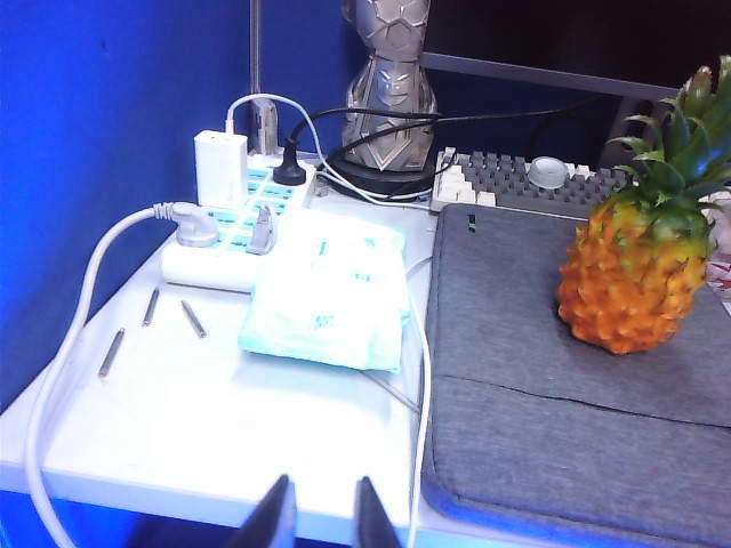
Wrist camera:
[request] Work out how far pixel [376, 436] is from the camera's viewpoint. (Unit: centimetres) Roughly is fine. Return JSON.
[reply] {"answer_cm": 34}
[request] How far does pixel [376, 436] sit from pixel [549, 377]? (Unit: centimetres) Roughly is fine. Return JSON.
[reply] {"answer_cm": 14}
[request] From where this photo was taken, how far away is pixel [65, 281]? (Unit: centimetres) Roughly is fine. Return JSON.
[reply] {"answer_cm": 36}
[request] Tell me the distance from the viewpoint to pixel [664, 419]. (Unit: centimetres) Roughly is fine. Return JSON.
[reply] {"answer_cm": 36}
[request] is the camera less than 22 cm away from pixel [549, 377]
Return JSON.
[reply] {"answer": false}
